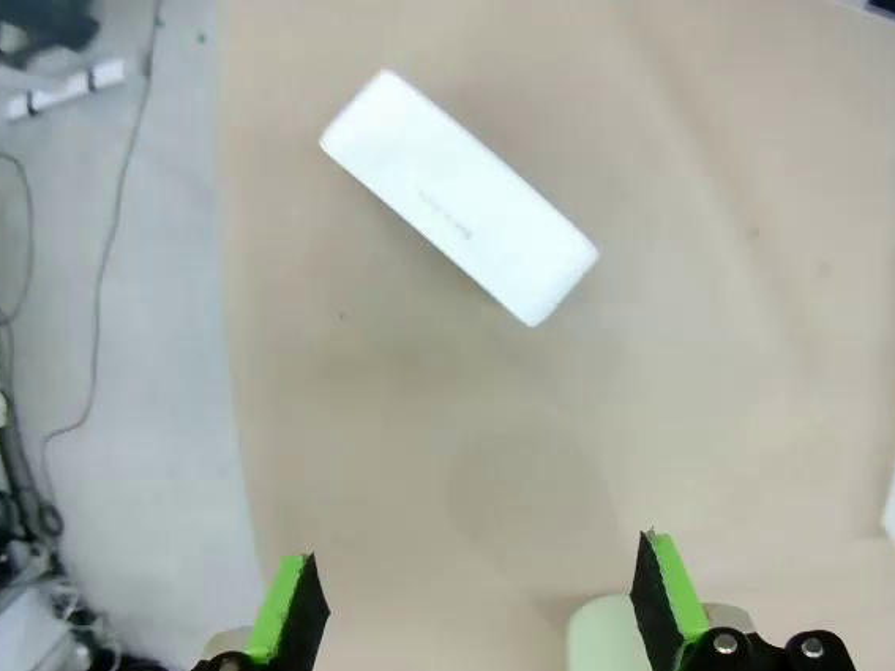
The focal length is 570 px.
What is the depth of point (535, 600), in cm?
37.7
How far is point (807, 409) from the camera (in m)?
0.320
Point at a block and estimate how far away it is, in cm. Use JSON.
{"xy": [458, 199], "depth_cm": 24.1}
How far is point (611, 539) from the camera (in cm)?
35.8
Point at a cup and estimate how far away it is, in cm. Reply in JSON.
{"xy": [621, 633], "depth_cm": 32.6}
